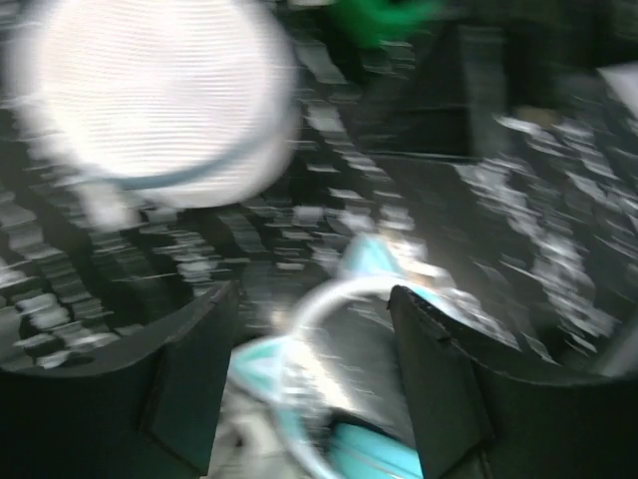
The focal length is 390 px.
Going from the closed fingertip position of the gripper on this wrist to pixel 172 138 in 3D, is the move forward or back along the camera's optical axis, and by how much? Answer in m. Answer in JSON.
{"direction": "forward", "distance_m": 0.090}

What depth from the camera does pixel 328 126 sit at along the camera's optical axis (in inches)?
15.72

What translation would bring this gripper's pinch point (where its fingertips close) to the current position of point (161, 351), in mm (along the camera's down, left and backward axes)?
(4, 32, 68)

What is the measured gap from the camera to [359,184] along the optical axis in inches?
15.48

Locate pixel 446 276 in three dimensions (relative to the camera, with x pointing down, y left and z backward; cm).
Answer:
(3.4, -12.8, -39.4)

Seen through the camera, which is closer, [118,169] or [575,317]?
[118,169]

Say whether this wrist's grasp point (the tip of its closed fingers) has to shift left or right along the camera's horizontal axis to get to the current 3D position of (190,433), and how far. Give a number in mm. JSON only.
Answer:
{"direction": "left", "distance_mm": 31}

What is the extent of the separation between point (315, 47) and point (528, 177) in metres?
0.28

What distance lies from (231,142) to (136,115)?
0.06 metres

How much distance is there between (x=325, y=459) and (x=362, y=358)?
0.302 feet

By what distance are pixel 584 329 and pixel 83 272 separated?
19.72 inches

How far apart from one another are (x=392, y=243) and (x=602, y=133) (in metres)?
0.34

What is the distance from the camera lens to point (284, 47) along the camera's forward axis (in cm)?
40.7

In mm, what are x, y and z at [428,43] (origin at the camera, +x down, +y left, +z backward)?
(-86, -46, -165)

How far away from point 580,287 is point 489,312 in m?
0.12

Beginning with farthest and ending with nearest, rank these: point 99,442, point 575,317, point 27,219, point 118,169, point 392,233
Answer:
point 575,317 → point 392,233 → point 27,219 → point 118,169 → point 99,442

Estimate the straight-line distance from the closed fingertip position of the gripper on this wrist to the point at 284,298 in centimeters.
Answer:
20.6

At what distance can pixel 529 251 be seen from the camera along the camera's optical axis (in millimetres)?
426

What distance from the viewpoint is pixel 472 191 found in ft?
1.39

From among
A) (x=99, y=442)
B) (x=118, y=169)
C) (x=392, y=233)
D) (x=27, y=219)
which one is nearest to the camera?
(x=99, y=442)

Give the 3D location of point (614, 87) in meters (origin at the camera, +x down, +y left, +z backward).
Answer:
(-0.209, -0.395, -0.517)

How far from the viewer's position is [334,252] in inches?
14.62

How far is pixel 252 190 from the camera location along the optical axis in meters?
0.35

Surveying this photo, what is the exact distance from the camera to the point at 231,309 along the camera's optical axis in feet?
0.46

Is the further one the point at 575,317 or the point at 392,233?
the point at 575,317

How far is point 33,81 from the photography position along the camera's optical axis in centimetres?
22.6

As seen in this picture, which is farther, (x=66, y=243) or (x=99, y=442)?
(x=66, y=243)
